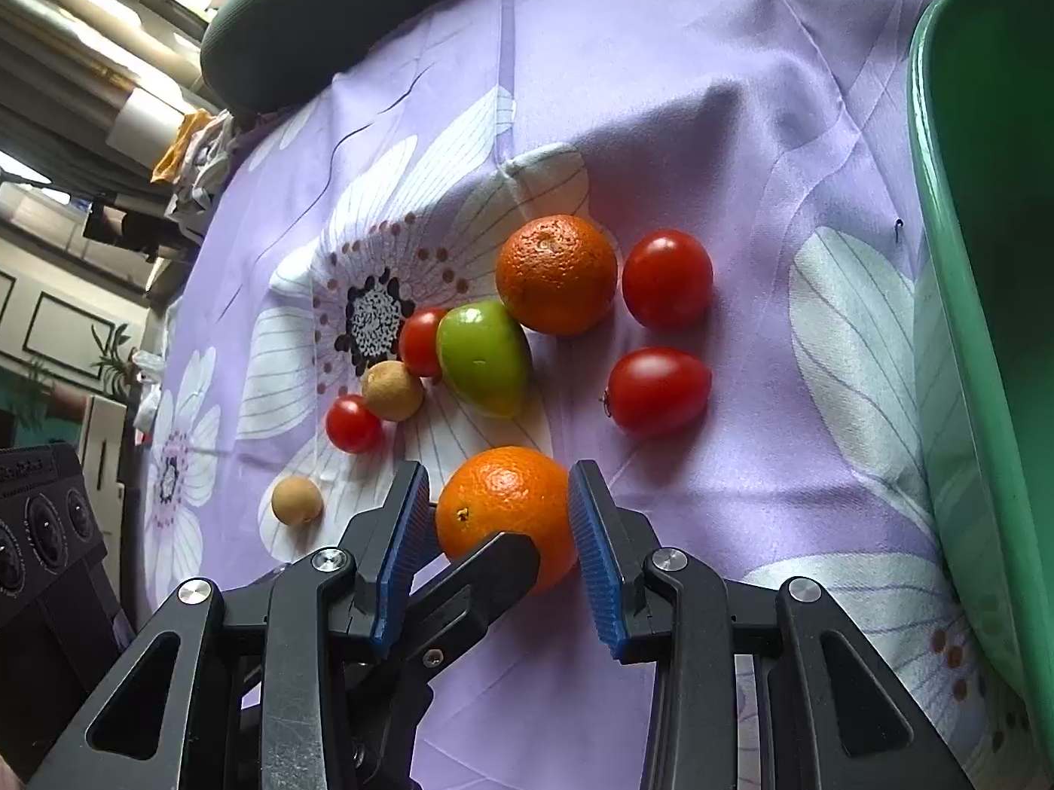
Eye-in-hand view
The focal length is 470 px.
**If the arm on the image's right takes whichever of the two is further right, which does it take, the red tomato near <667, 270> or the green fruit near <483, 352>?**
the red tomato

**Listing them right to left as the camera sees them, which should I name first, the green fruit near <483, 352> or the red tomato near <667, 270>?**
the red tomato

